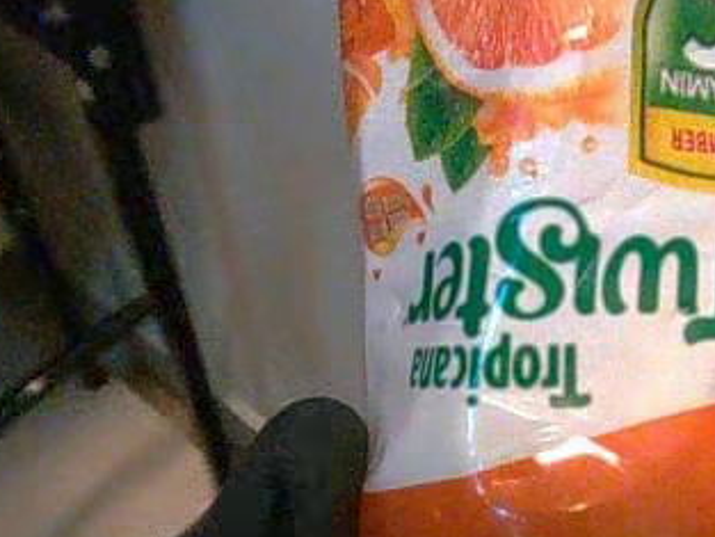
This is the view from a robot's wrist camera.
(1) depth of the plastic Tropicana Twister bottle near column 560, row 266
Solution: 7.2 cm from the camera.
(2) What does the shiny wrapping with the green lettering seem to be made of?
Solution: Glossy plastic
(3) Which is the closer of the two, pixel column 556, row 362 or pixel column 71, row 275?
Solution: Pixel column 556, row 362 is in front.
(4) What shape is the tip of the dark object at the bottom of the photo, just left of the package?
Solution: Rounded
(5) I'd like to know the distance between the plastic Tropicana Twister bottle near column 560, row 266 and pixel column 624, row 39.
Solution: Looks like 1.9 cm.
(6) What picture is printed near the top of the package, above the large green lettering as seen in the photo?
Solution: There is a picture of cut citrus fruit with orange-pink flesh and green leaves.
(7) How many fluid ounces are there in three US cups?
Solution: Three US cups equal 24 US fluid ounces.
